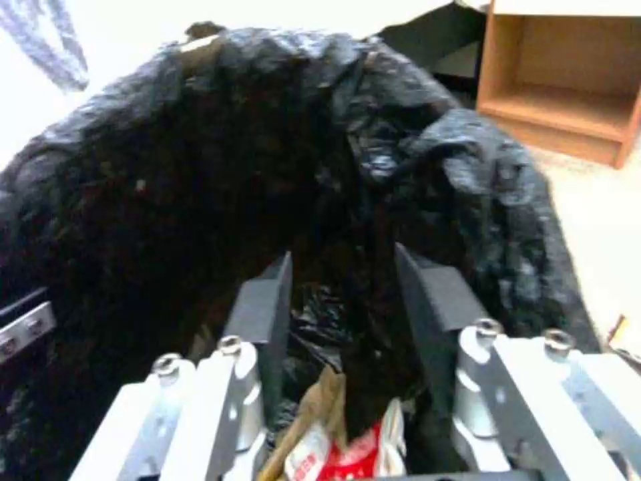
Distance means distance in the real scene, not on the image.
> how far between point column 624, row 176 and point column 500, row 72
roughly 42.0 centimeters
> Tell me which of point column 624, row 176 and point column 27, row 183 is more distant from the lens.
Point column 624, row 176.
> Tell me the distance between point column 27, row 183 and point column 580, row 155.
I get 115.6 centimeters.
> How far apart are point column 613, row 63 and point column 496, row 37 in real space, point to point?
Roughly 35.7 centimeters in a straight line.
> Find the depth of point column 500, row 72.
I'd estimate 107.4 centimeters.
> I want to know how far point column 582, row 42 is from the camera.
Looks like 103.1 centimeters.
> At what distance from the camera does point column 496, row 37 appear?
Its depth is about 99.4 centimeters.
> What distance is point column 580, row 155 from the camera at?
91.1 centimeters from the camera.
